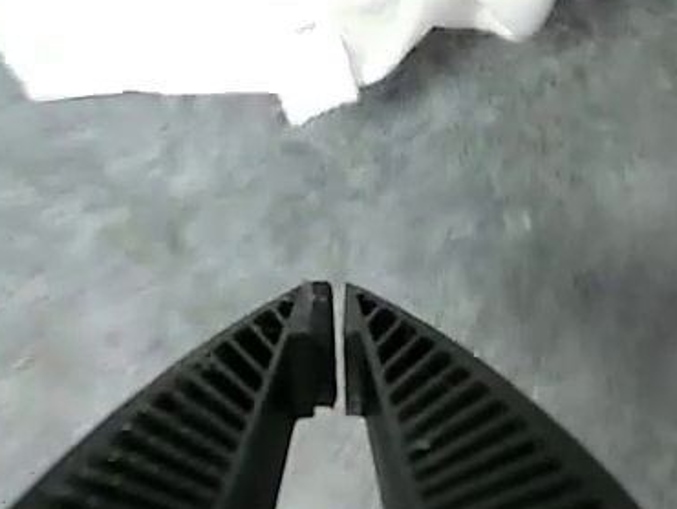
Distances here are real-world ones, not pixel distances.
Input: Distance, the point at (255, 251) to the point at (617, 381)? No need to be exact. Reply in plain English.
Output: That's roughly 8 centimeters.
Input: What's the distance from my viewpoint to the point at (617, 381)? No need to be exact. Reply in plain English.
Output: Depth: 19 centimeters.
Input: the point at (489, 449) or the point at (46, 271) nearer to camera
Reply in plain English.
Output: The point at (489, 449) is closer to the camera.
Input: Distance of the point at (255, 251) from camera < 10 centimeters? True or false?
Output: false
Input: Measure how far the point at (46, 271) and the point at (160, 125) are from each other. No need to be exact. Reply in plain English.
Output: I get 4 centimeters.
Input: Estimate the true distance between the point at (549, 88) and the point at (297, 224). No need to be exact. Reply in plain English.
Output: They're about 6 centimeters apart.
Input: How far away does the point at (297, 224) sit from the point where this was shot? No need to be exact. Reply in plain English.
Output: Its depth is about 18 centimeters.
